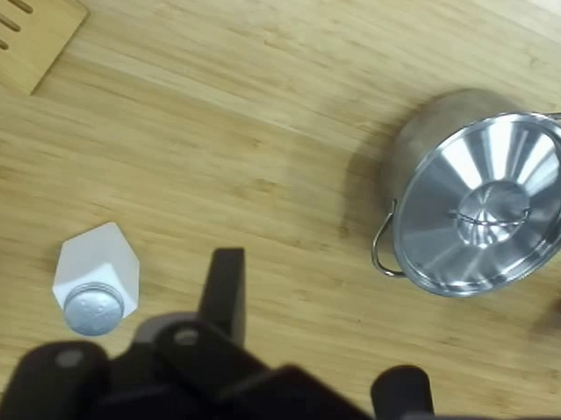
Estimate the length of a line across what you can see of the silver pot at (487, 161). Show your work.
True size ≈ 12.3 cm
Edges: (460, 296), (505, 99)
Size in the image = √((505 − 460)² + (296 − 99)²) = 202 px
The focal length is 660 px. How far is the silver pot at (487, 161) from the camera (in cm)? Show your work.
Depth = focal length × true size ÷ size in the image = 660 × 12.3 ÷ 202 = 40.2 cm
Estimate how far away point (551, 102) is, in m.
0.43
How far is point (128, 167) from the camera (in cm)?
38.8
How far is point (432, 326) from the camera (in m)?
0.50
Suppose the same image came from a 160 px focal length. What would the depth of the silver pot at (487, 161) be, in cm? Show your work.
Depth = focal length × true size ÷ size in the image = 160 × 12.3 ÷ 202 = 9.7 cm
